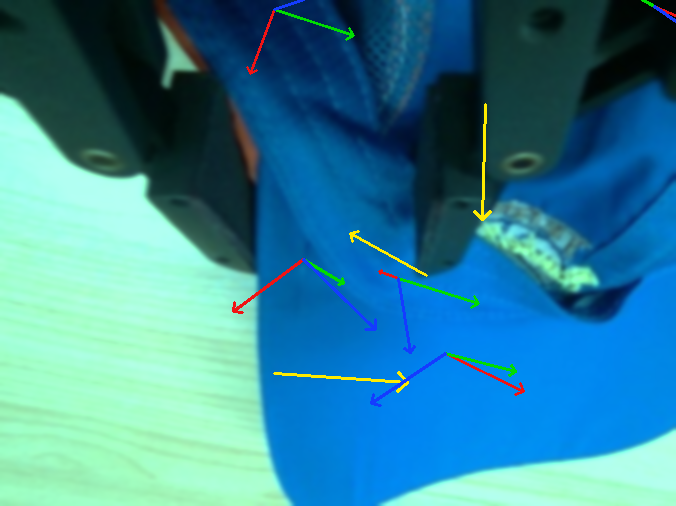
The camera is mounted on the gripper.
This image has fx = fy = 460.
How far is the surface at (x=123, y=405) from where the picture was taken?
6.5 in
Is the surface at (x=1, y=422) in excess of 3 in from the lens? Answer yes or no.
Yes
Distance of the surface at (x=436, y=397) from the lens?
6.3 in
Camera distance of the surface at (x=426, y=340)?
5.8 in
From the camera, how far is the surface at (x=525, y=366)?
6.2 in
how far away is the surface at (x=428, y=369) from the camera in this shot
6.0 in
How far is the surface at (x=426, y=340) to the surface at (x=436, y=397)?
1.1 in
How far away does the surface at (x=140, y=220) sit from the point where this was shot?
5.5 in
